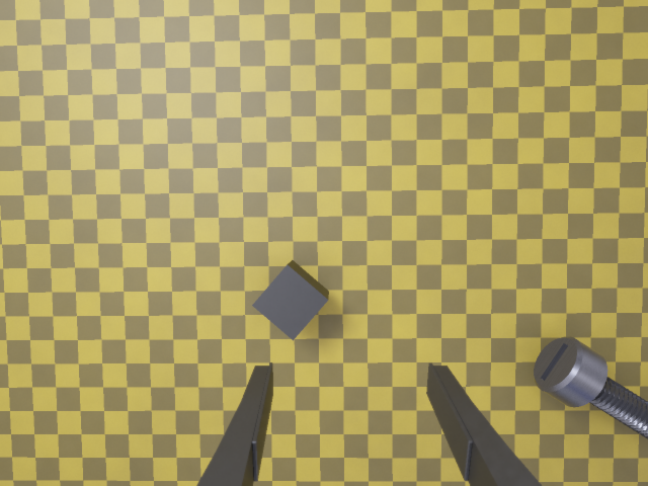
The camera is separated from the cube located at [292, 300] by 235 mm.
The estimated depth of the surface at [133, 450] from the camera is 275 mm.
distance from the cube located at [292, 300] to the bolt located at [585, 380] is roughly 173 mm
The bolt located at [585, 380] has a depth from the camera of 228 mm.
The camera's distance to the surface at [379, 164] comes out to 262 mm.
